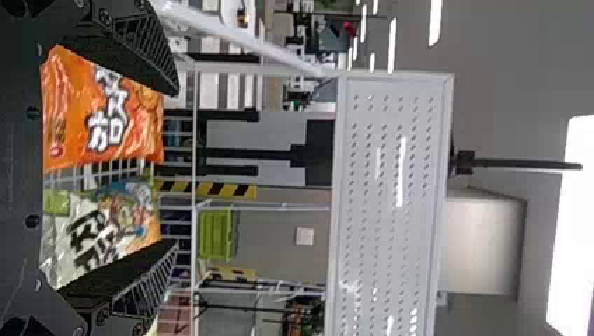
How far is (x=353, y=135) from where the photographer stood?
0.52 metres

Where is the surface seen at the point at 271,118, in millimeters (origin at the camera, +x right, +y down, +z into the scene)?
(-190, -355, 2223)

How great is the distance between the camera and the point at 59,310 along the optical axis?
94mm

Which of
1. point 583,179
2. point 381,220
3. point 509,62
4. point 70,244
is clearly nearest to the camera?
point 70,244

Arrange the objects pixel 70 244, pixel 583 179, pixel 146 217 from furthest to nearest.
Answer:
pixel 583 179
pixel 146 217
pixel 70 244

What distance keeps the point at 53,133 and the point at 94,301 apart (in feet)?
0.88

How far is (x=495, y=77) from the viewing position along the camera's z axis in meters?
2.62

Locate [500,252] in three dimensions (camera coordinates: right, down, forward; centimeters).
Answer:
(143.6, 60.7, 211.9)

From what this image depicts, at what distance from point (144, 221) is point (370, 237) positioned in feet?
1.19

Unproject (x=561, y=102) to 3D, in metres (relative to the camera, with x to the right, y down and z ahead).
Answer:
(1.699, -0.412, 1.933)

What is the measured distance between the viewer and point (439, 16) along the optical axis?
3833 millimetres

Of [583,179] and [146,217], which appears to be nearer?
[146,217]

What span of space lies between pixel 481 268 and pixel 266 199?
1.61m

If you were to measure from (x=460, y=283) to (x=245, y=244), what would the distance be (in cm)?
157.2

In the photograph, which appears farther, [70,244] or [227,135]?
[227,135]

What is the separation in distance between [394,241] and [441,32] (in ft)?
13.16

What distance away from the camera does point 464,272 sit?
214.7 cm

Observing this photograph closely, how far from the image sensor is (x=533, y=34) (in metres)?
2.24

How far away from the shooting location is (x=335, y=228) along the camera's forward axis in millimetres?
529

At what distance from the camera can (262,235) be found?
7.335 feet

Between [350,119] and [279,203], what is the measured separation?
5.376ft

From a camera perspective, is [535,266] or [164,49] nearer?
[164,49]

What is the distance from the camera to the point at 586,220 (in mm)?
1621
